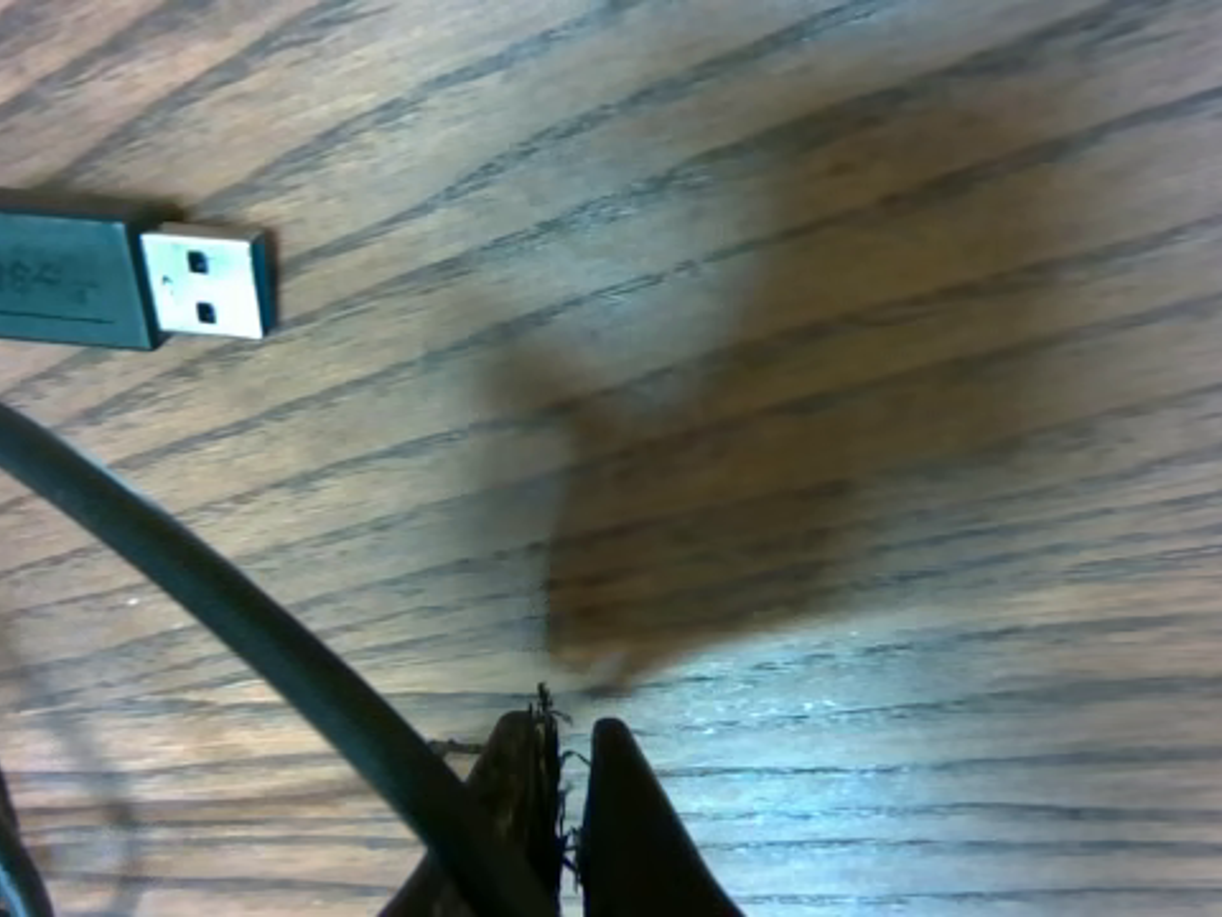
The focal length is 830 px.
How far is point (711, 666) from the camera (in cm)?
10.3
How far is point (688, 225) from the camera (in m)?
0.09
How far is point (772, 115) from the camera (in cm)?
8.0
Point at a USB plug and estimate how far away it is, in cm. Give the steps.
Position in the image: (62, 268)
Opposite edges: (20, 337), (32, 192)
Apparent span = √((32 - 20)² + (337 - 192)²) = 145 px
Real span ≈ 1.8 cm
Distance = focal length × real span / apparent span = 830 × 1.8 / 145 = 10.3 cm
